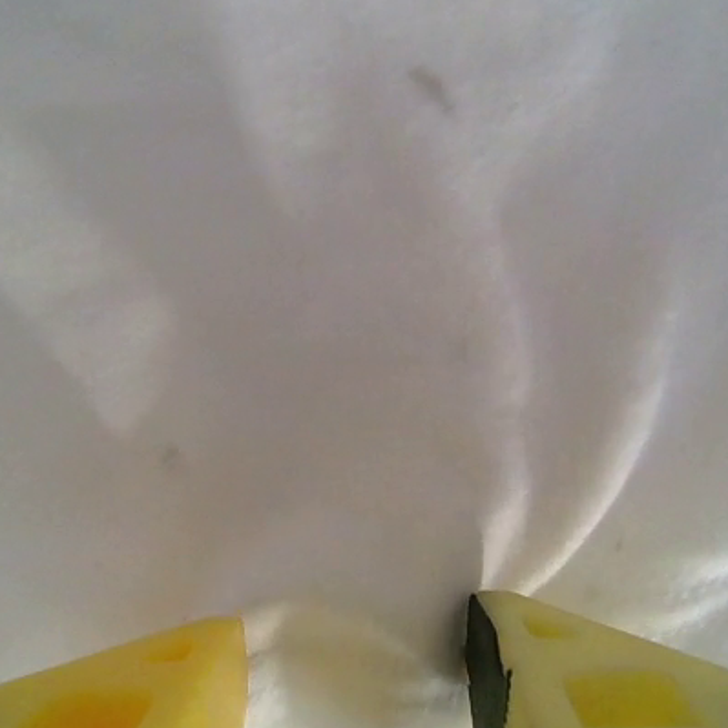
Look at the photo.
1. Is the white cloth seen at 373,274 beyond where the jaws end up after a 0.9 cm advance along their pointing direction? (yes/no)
yes
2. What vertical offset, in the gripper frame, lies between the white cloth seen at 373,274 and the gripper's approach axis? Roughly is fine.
4 cm up
